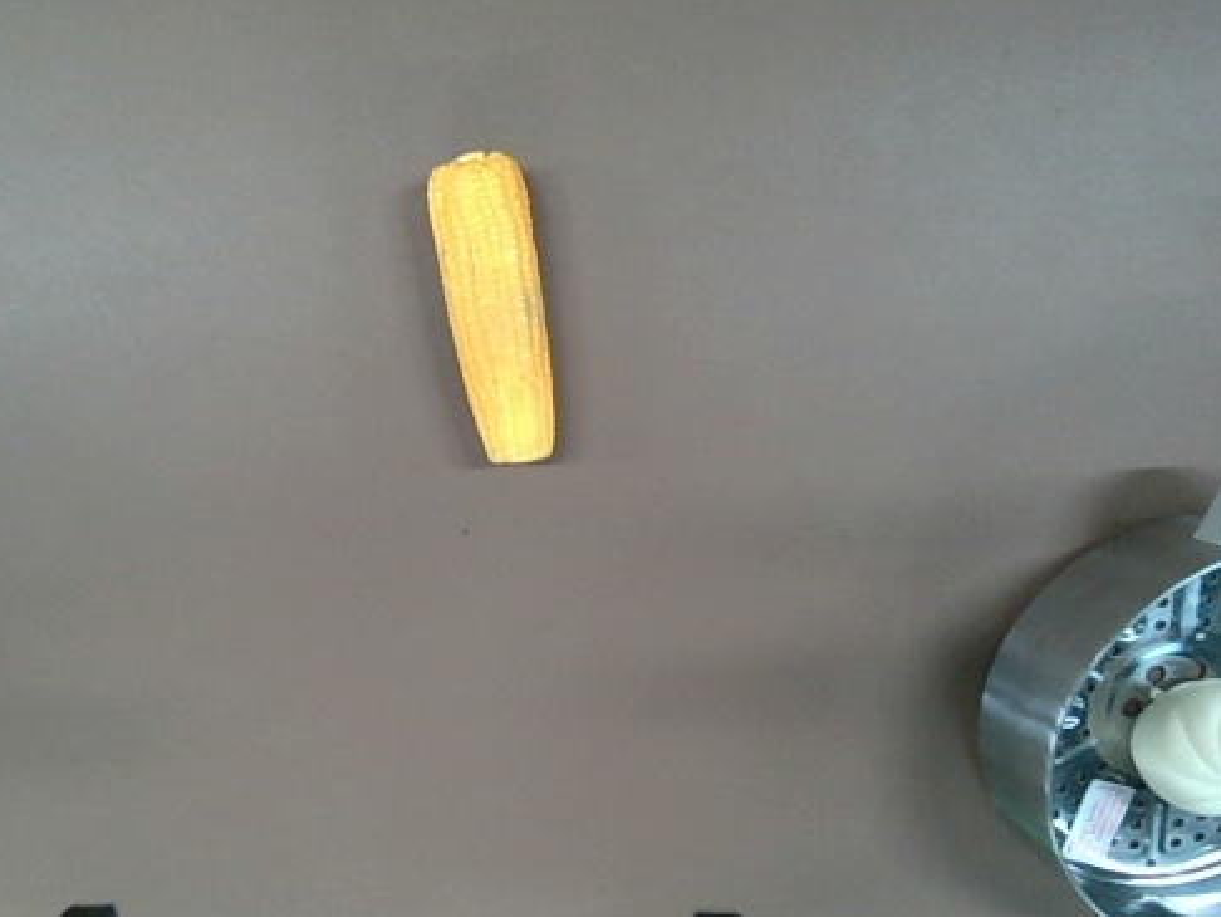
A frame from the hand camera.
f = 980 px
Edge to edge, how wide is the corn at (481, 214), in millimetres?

46 millimetres

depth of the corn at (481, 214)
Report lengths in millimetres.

469 millimetres

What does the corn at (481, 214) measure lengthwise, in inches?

5.9 inches

